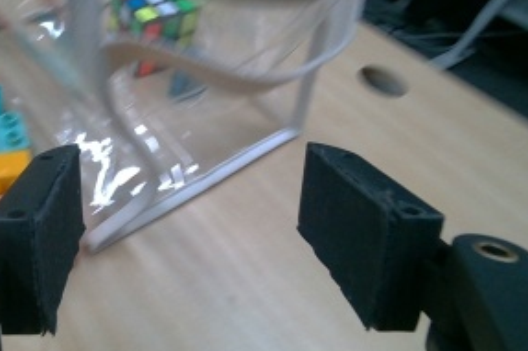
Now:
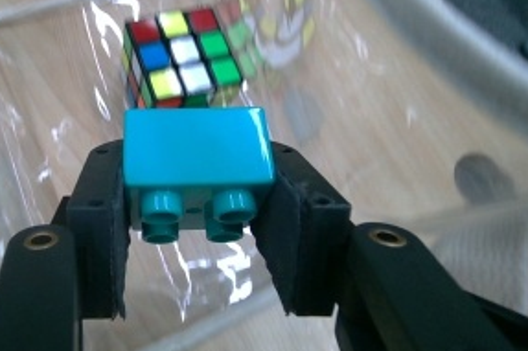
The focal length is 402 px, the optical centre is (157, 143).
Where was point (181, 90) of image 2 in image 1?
[157, 16]
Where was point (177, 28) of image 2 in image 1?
out of view
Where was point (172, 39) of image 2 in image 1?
out of view
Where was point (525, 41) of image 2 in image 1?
hidden
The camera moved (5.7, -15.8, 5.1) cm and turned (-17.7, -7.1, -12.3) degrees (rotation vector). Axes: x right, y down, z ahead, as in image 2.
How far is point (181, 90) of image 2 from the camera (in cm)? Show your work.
In image 1: (157, 16)
Lens distortion: small
With the camera's turn undone = (157, 16) rotated by (17.7, 7.1, 12.3) degrees = (258, -133)
Disparity in y = -133 − 90 = -223 px
Pixels from centre = -133 − 143 = -276 px
Depth = (focal length × move down − pixels from centre × move ahead) / disparity = (402 × (-15.8) − (-276) × 5.1) / (-223) = (-6351.6 − (-1407.6)) / (-223) = -4944 / (-223) = 22.2 cm
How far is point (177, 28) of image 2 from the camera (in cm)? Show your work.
In image 1: out of view, so can't triangulate
Estimated depth ≈ 23.4 cm
